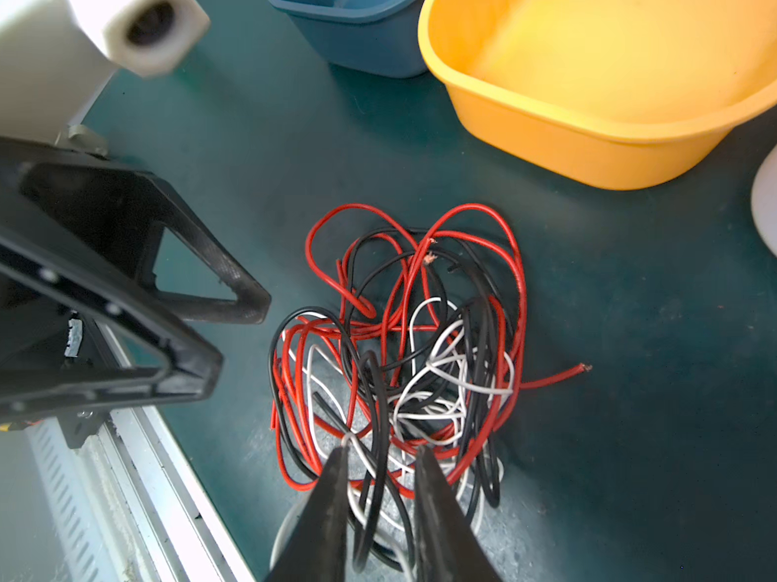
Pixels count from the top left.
For the yellow tub @ (605,83) to line up with the gripper, a person would need to move it in this view to the left.
The blue bin @ (358,25) is, relative to the gripper in this image, on the left.
